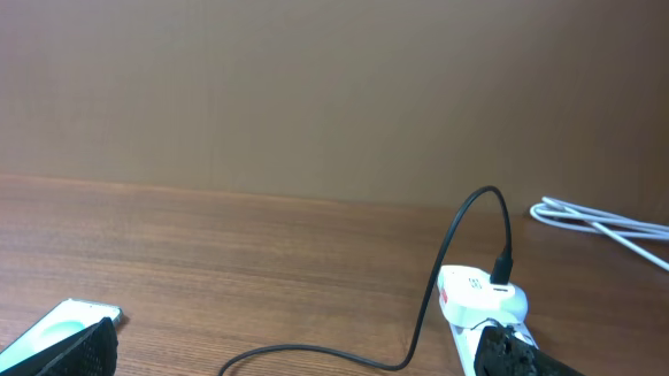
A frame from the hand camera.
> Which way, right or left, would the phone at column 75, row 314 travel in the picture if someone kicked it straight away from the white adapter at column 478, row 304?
left
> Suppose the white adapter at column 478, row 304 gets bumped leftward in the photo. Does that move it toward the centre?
yes
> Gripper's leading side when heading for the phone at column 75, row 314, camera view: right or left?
left
